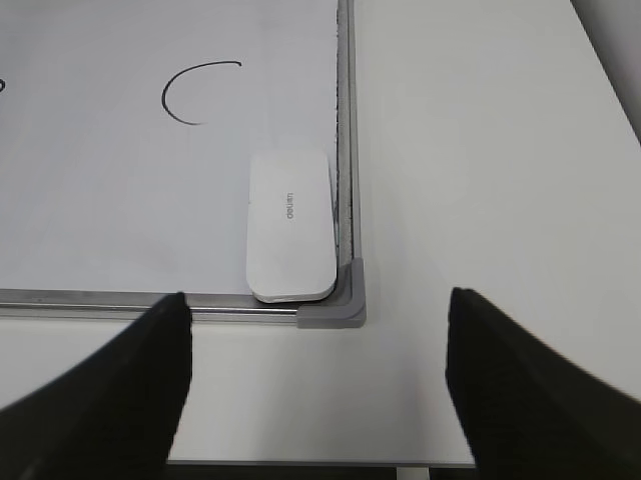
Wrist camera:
Question: The spot at pixel (x=109, y=382) and the spot at pixel (x=152, y=55): which one is nearer to the camera?
Answer: The spot at pixel (x=109, y=382) is nearer the lens.

Question: What's the distance to the spot at pixel (x=424, y=15) from the camera position?
Answer: Looks like 21.3 in.

Question: What distance is there between the spot at pixel (x=424, y=15) and the spot at pixel (x=591, y=445)?
Answer: roughly 21.6 in

